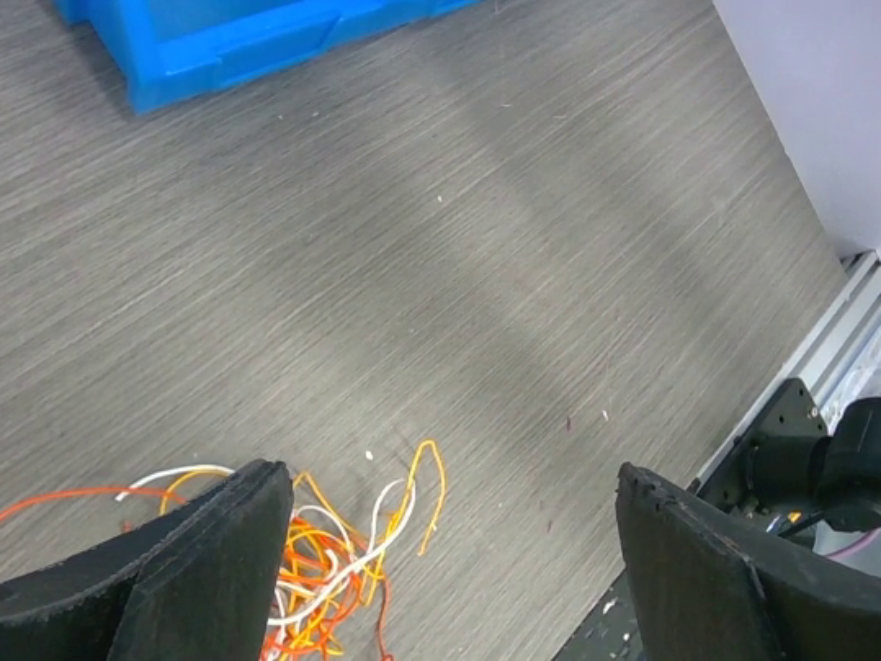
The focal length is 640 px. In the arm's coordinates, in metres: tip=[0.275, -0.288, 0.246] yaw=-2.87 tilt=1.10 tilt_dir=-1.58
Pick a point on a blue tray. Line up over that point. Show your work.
Blue tray: pixel (178, 49)
Going straight down, the gripper lands at: (254, 485)
Error right in the image ≈ -0.056 m
Error up in the image ≈ 0.196 m
Image right, in the arm's axes = (cos(yaw), sin(yaw)) = (cos(-2.87), sin(-2.87)) = (-0.963, -0.268)
Image up, in the arm's axes = (-sin(yaw), cos(yaw)) = (0.268, -0.963)
Move = error right × image right + error up × image up = -0.056 × (-0.963, -0.268) + 0.196 × (0.268, -0.963) = (0.106, -0.174) m
Goal = tip + move = (0.275, -0.288) + (0.106, -0.174) = (0.381, -0.462) m
Distance to move = √(0.106² + (-0.174)²) = 0.204 m
Lined up to begin with (within 0.02 m)? 0.204 ≥ 0.02, so no
